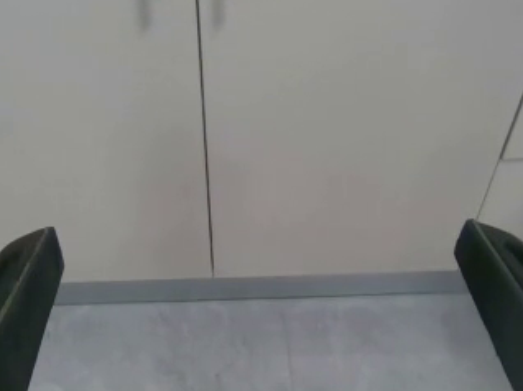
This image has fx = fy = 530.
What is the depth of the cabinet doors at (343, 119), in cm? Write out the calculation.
Actual span ≈ 42.6 cm
Opposite edges: (206, 119), (513, 119)
Span in the image = 513 − 206 = 307 px
Depth = focal length × actual span / span in the image = 530 × 42.6 / 307 = 73.5 cm
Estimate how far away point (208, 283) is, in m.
1.031
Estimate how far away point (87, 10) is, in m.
0.615
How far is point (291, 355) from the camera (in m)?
0.952
